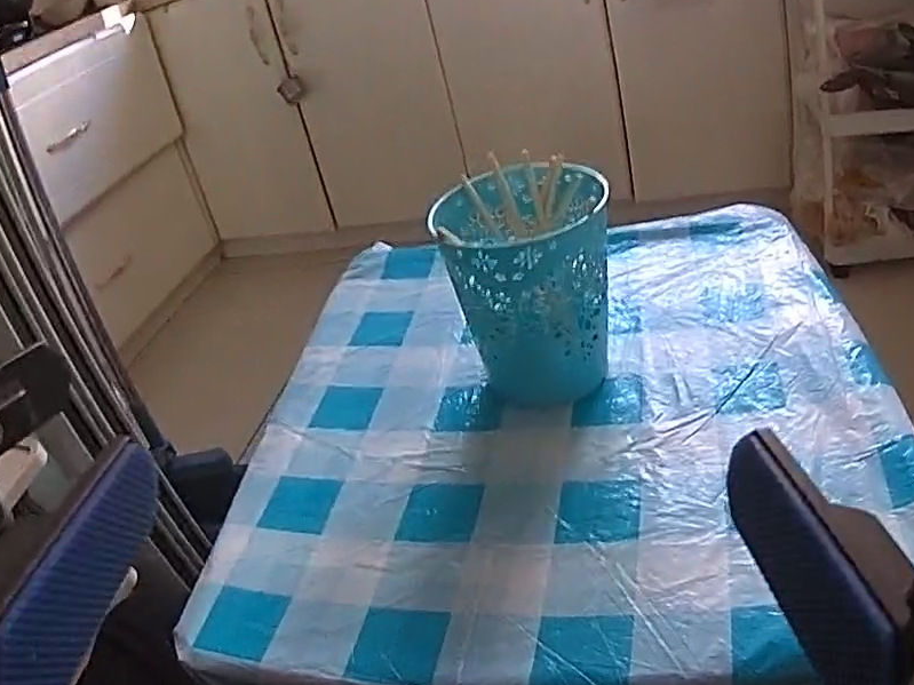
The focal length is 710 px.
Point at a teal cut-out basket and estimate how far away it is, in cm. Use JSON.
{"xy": [535, 293], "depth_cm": 48.2}
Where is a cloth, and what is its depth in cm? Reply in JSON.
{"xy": [459, 598], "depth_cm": 39.7}
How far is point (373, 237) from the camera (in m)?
1.756
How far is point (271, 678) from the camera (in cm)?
36.5
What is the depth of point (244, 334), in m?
1.566
